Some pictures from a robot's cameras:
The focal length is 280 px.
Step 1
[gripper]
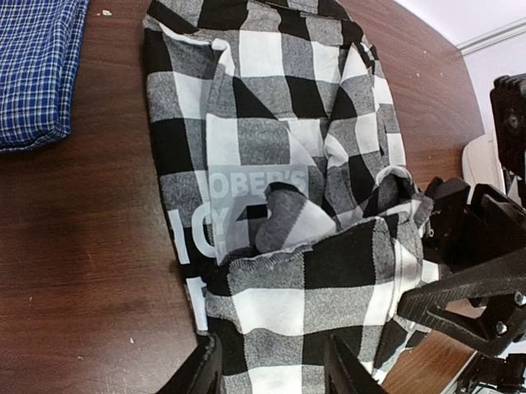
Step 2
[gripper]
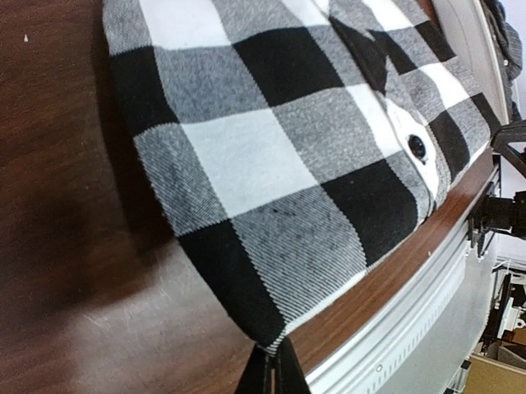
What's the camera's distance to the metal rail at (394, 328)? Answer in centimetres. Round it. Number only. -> 28
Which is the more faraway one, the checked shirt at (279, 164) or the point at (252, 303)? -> checked shirt at (279, 164)
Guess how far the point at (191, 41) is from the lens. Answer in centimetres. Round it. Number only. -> 11
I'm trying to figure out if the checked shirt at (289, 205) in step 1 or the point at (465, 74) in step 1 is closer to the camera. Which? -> checked shirt at (289, 205) in step 1
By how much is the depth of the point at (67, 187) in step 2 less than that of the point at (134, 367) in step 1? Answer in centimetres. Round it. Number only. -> 4
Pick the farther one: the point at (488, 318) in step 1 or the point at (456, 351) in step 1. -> point at (456, 351) in step 1
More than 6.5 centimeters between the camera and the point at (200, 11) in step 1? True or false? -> True.
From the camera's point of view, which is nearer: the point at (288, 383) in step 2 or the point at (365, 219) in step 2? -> point at (288, 383) in step 2
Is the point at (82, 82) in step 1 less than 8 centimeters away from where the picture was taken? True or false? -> False.
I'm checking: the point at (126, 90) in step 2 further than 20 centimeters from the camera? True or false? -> False.
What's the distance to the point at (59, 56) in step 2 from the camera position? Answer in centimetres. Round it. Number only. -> 10
